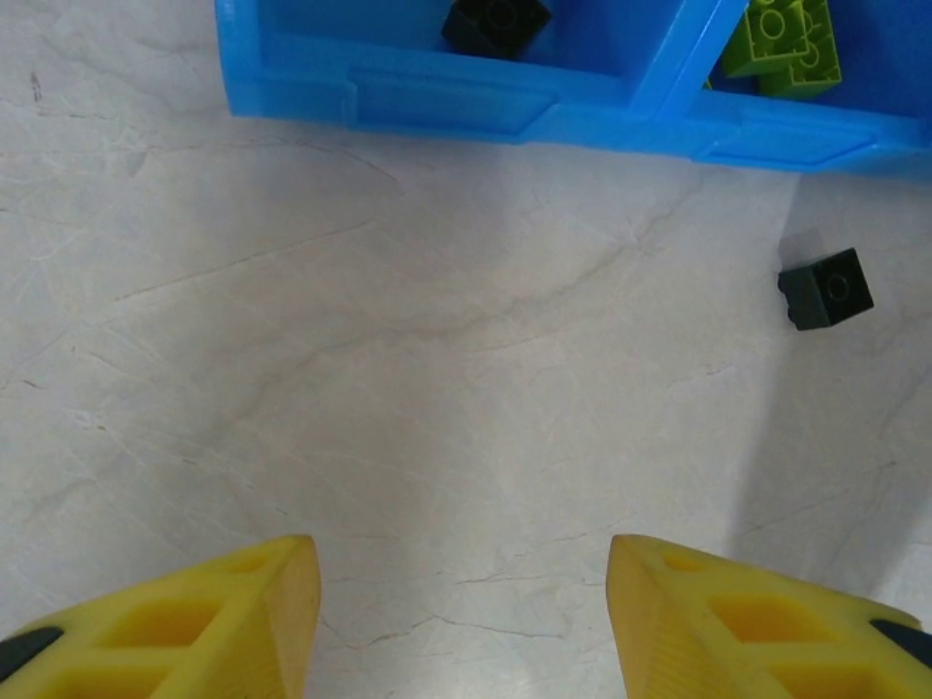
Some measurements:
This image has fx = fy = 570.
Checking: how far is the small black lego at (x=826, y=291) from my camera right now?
approx. 27.4 cm
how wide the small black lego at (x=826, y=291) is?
approx. 3.7 cm
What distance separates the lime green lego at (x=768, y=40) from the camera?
approx. 25.6 cm
